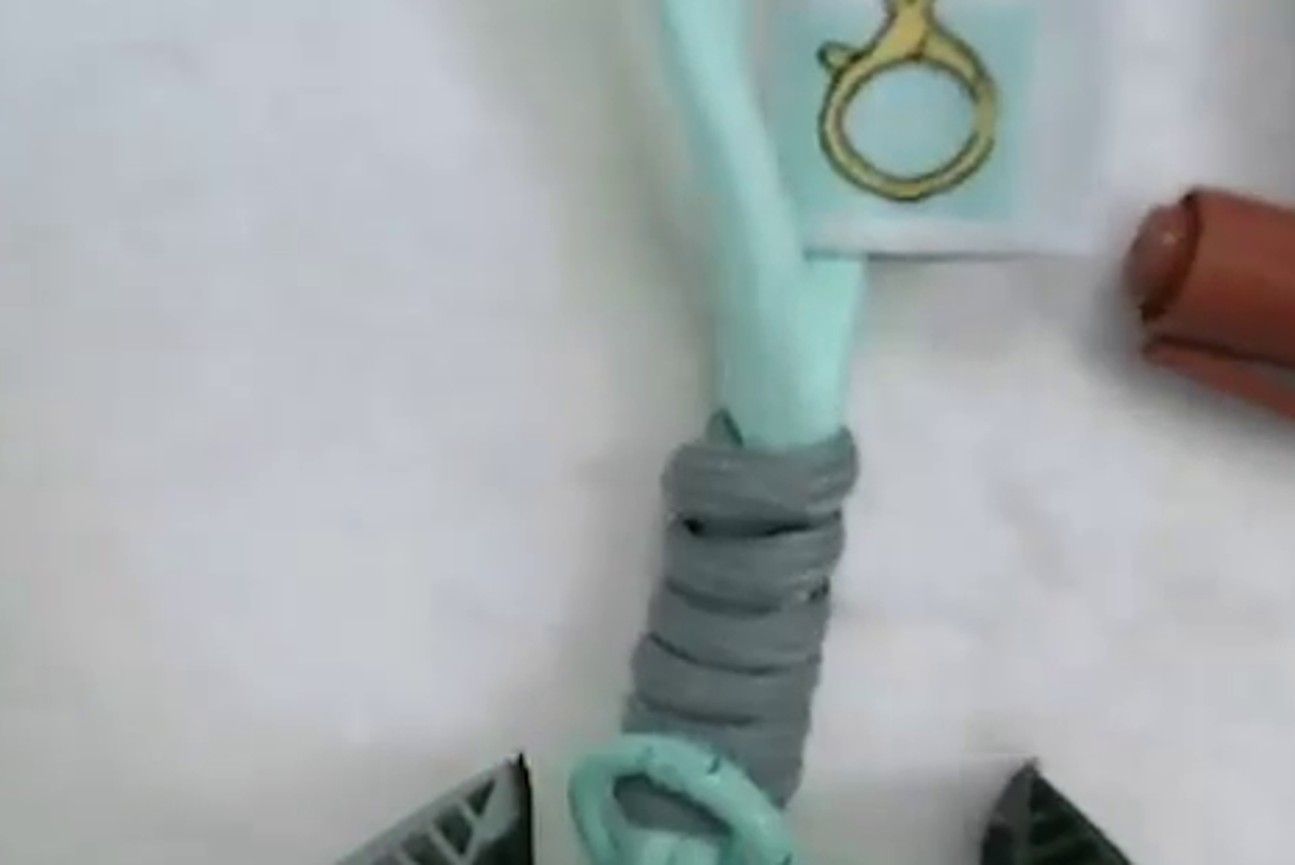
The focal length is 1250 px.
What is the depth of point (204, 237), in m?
0.134
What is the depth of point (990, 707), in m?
0.135
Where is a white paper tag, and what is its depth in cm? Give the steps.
Pixel: (937, 82)
Opposite edges: (773, 82), (1104, 82)
Size in the image = 1104 - 773 = 331 px
Physical size ≈ 2.9 cm
Distance = focal length * physical size / size in the image = 1250 * 2.9 / 331 = 11.0 cm
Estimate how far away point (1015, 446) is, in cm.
12.8
